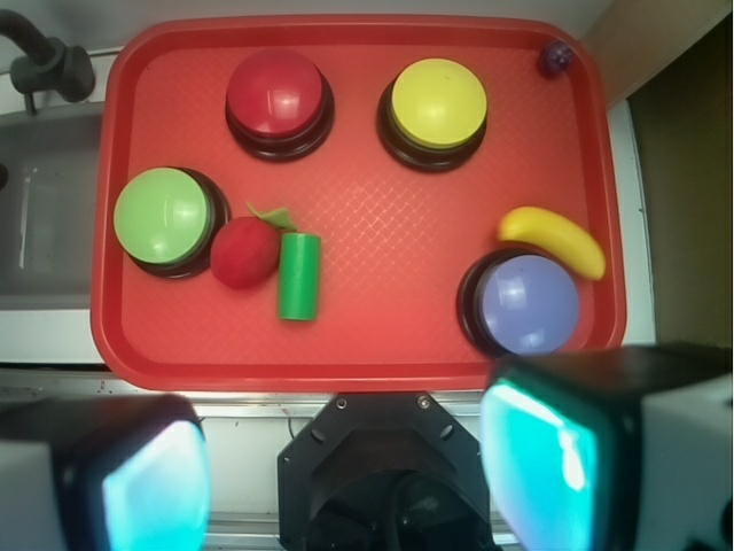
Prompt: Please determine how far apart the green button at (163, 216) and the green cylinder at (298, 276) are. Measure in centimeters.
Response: approximately 10.4 centimeters

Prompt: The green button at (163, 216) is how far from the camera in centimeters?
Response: approximately 26.2 centimeters

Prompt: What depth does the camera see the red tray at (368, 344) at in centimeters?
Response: approximately 29.0 centimeters

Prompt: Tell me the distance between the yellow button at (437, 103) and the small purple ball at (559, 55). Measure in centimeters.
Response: approximately 12.4 centimeters

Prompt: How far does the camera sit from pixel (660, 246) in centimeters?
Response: approximately 29.4 centimeters

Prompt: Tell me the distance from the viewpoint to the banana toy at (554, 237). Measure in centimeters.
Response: approximately 27.8 centimeters

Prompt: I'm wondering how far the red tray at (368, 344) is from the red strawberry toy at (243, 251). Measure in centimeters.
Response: approximately 11.6 centimeters

